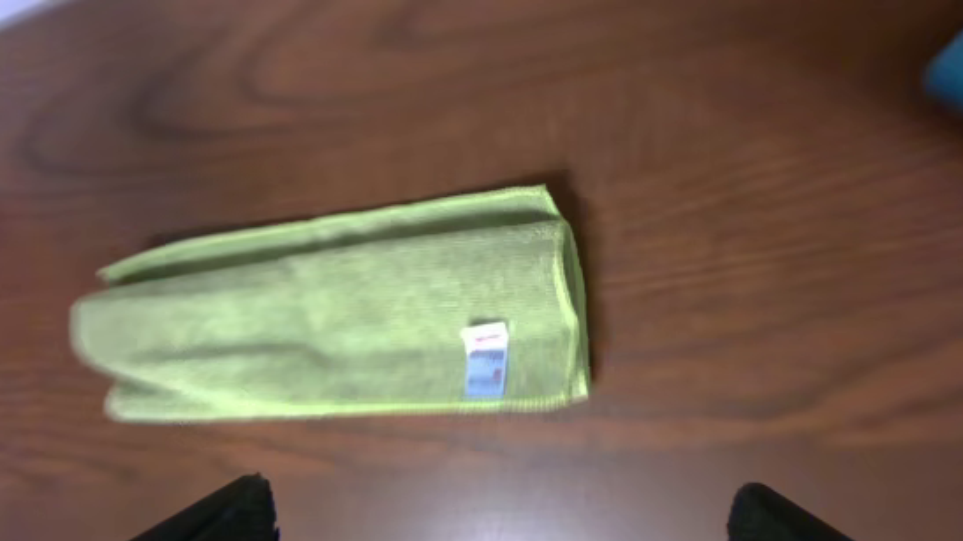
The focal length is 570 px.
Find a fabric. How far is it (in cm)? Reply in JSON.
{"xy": [298, 318], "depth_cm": 31.1}
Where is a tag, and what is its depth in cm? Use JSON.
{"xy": [486, 337], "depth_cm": 27.5}
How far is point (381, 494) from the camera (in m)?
0.320
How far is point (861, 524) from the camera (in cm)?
24.5
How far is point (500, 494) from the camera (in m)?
0.296
